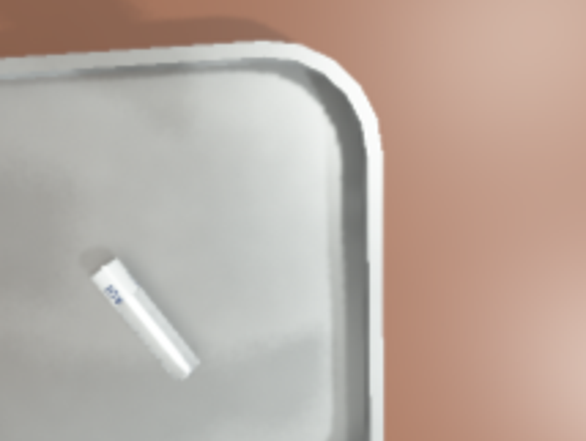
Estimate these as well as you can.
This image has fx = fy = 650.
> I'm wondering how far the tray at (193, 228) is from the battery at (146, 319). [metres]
Roughly 0.033 m.
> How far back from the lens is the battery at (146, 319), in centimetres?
Close to 20.2 cm.
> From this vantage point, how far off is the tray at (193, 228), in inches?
I'd estimate 8.2 in.
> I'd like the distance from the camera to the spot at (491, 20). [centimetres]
Its depth is about 20.6 cm.
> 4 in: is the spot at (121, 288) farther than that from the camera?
yep
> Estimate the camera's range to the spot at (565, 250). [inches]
Depth: 8.5 in.
